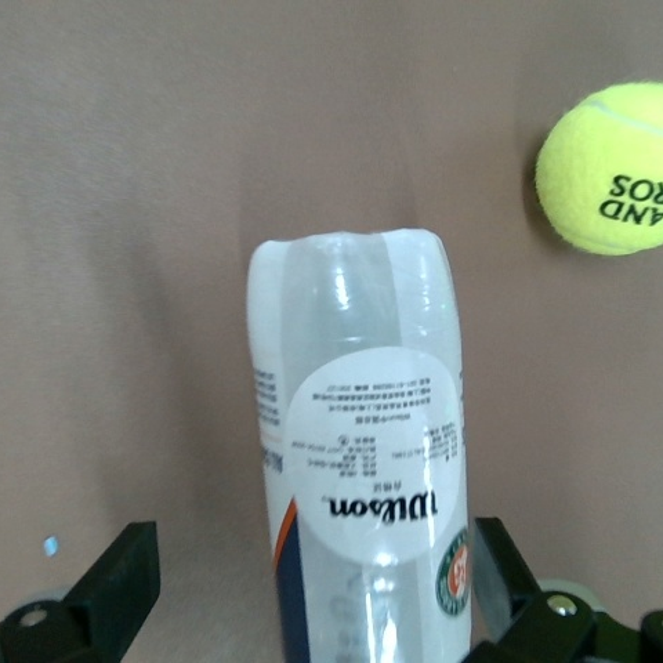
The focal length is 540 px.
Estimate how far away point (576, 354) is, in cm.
26.6
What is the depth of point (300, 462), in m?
0.171
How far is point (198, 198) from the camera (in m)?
0.208
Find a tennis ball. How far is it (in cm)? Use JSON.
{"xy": [629, 166], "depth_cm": 19.4}
